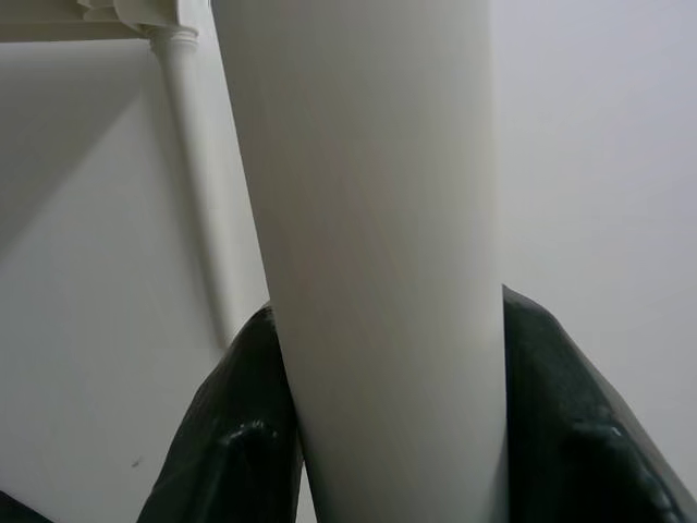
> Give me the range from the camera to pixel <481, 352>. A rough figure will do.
Roughly 61 millimetres.
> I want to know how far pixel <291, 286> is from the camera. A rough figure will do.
Roughly 61 millimetres.
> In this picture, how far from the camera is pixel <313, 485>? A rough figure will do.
Roughly 71 millimetres.
